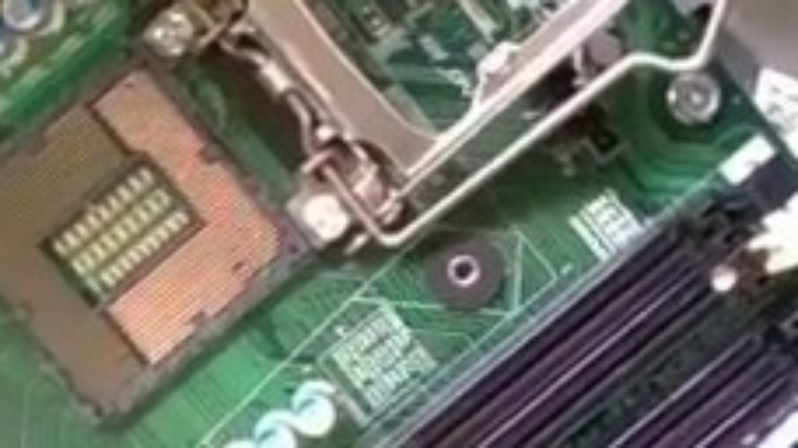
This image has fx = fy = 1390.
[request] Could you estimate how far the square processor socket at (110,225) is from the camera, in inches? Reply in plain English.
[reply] The square processor socket at (110,225) lies at roughly 8.3 in from the camera.
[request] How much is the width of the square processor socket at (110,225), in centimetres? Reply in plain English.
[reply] To grasp the square processor socket at (110,225), the gripper must open about 4.0 cm.
